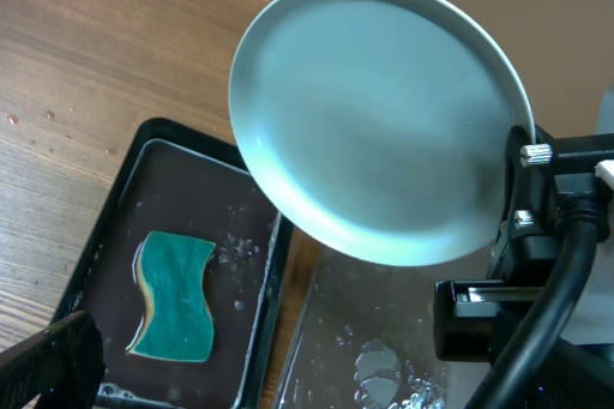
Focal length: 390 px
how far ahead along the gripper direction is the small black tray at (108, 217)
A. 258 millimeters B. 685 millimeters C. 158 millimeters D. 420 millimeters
A. 258 millimeters
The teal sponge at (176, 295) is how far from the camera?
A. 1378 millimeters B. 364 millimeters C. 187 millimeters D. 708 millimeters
B. 364 millimeters
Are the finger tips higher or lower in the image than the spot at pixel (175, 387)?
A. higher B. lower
A. higher
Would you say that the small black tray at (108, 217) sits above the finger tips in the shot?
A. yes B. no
A. yes
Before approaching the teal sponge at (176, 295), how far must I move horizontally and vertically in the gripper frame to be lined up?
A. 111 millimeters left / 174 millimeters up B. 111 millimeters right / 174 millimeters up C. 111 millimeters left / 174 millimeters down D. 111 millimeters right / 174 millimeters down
C. 111 millimeters left / 174 millimeters down
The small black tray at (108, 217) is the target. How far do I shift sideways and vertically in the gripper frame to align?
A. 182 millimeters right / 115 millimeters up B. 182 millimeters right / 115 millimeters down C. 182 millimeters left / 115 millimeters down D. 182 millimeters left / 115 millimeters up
C. 182 millimeters left / 115 millimeters down
